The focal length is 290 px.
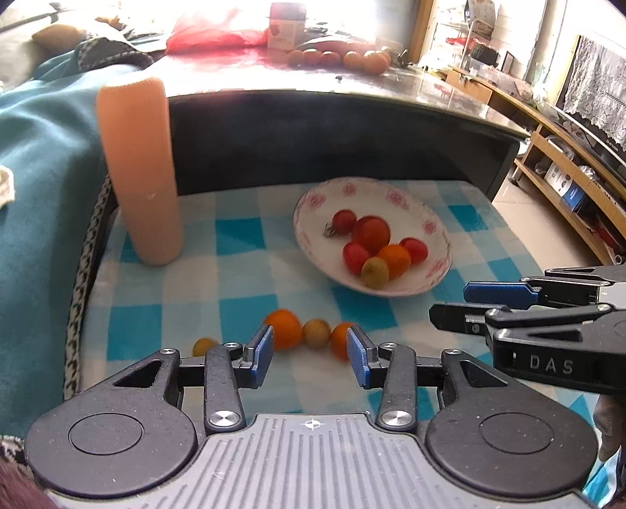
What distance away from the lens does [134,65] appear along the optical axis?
16.04 inches

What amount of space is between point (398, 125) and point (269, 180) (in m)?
0.180

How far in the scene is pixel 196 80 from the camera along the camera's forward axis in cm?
27.1

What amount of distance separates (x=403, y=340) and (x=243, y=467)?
0.234 metres

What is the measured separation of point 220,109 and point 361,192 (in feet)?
0.650

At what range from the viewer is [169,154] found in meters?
0.208

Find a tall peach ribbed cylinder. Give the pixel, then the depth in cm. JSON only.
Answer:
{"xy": [137, 168], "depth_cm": 18.5}

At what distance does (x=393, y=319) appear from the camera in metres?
0.270

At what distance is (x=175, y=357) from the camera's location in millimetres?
91

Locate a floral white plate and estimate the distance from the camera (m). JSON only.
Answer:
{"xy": [430, 234], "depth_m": 0.325}

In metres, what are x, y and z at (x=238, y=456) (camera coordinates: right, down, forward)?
(-0.015, 0.040, 0.050)

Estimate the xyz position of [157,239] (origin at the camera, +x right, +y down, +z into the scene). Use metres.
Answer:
(-0.143, -0.024, 0.243)

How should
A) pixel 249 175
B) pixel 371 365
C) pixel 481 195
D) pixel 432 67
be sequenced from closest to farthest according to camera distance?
pixel 371 365
pixel 249 175
pixel 481 195
pixel 432 67

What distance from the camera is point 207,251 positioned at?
29.3 centimetres

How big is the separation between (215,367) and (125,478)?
5.0 cm

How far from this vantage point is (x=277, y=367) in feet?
0.743

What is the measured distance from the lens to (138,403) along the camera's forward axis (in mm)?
60

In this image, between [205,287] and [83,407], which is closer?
[83,407]

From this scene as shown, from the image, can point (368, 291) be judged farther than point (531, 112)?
No
